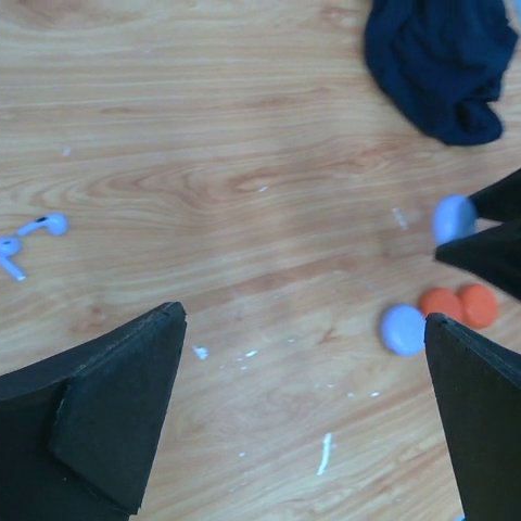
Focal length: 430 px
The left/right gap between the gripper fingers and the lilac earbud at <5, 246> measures 20.8 centimetres to the left.
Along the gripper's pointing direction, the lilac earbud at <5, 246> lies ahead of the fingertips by 11.0 centimetres.
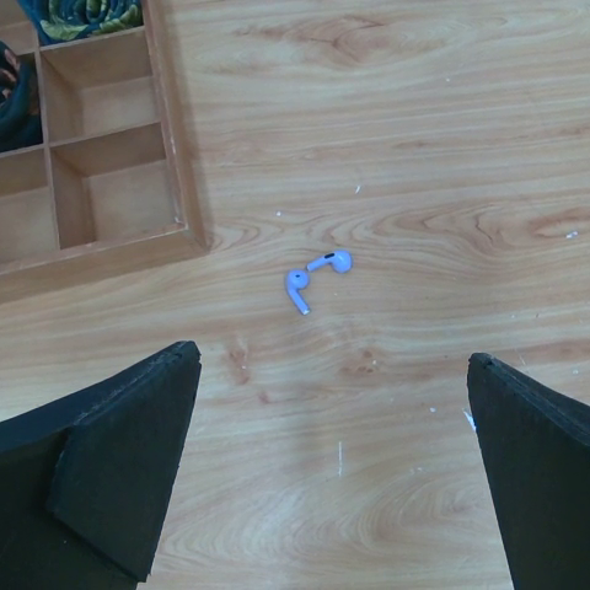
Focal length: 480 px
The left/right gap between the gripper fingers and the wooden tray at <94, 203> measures 19.1 centimetres to the left.
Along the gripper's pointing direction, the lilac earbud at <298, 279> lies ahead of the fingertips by 15.2 centimetres.
